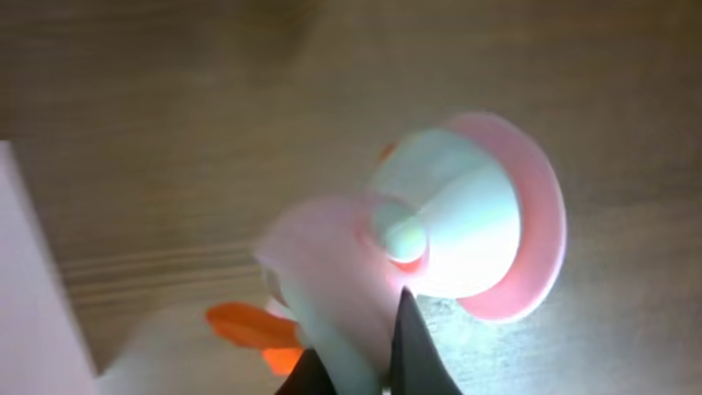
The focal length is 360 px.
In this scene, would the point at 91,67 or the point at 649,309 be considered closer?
the point at 91,67

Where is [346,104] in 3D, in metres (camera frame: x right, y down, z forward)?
(-0.001, -0.060, 0.234)

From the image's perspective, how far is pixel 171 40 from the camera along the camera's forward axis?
21.1cm

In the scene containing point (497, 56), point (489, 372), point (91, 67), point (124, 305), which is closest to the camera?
point (91, 67)

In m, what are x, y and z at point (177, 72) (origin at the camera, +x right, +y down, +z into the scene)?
(-0.104, -0.075, 0.217)

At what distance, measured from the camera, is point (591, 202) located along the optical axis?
0.912ft

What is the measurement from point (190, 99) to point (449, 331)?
266mm

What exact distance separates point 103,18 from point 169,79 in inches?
1.83

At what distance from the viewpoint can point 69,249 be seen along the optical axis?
0.24m

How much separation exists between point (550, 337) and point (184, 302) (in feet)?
1.02

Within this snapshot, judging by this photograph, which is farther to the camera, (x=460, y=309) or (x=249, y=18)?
(x=460, y=309)

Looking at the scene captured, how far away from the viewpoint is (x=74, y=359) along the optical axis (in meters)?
0.26

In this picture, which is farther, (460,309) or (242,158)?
(460,309)

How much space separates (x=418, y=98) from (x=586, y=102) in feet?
0.41

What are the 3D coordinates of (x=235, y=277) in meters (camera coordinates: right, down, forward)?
(-0.083, 0.060, 0.262)

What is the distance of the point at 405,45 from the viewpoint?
0.23 metres

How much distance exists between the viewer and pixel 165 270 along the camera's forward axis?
254 millimetres

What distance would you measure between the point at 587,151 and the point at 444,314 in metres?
0.17

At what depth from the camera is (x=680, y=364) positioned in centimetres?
34.6

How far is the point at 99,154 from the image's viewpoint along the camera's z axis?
22.5 centimetres

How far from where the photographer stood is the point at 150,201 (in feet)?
0.78

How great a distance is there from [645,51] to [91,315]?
0.44 m

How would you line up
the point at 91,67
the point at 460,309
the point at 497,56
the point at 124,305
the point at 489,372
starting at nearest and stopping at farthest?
the point at 91,67, the point at 497,56, the point at 124,305, the point at 460,309, the point at 489,372
